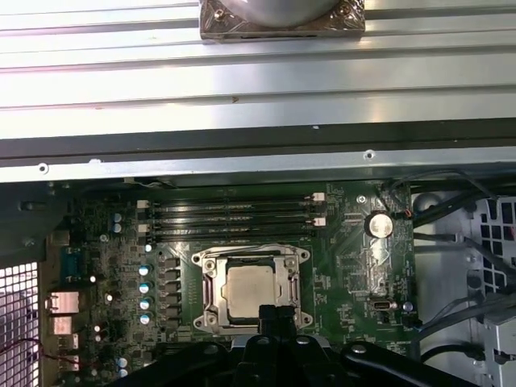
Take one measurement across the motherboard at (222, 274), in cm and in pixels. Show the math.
Actual size ≈ 30.4 cm
Endpoints: (50, 293), (413, 255)
Size in the image = √((413 - 50)² + (293 - 255)²) = 365 px
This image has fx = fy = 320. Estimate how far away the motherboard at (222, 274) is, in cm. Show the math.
Distance = focal length · actual size / size in the image = 320 · 30.4 / 365 = 26.7 cm
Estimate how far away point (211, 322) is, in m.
0.27
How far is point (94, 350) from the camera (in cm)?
27.5
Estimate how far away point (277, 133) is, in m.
0.13
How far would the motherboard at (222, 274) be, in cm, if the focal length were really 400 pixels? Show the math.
Distance = focal length · actual size / size in the image = 400 · 30.4 / 365 = 33.3 cm
